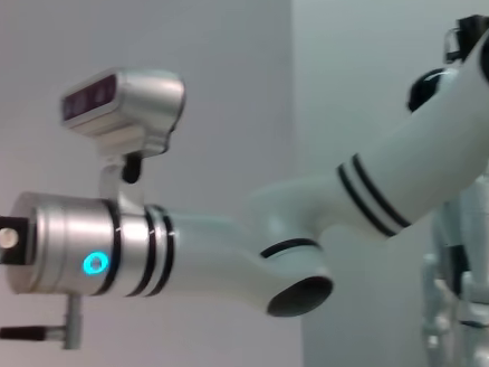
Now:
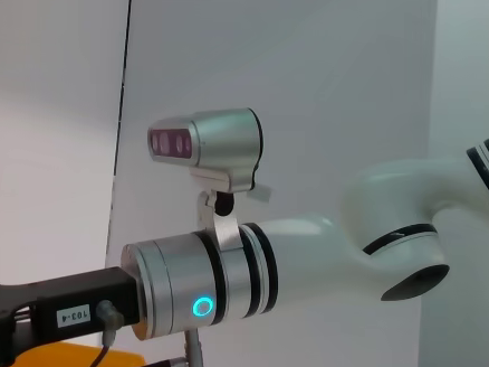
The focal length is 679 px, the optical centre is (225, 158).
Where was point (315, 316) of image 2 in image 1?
[198, 323]
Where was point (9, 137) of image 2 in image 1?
out of view
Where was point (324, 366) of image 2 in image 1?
out of view
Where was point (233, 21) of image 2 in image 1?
[92, 24]
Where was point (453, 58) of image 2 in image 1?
[325, 49]
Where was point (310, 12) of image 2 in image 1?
[171, 11]
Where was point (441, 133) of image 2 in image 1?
[319, 123]
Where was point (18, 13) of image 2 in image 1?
out of view
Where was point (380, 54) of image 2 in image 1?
[244, 51]
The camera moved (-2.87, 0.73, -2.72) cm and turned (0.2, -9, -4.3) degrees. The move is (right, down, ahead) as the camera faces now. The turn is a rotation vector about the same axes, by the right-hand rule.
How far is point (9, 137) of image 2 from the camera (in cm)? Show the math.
Same point in image 1: out of view, so can't triangulate
Estimated depth ≈ 68.1 cm
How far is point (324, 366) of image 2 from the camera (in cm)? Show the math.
Same point in image 1: out of view, so can't triangulate
Estimated depth ≈ 80.4 cm
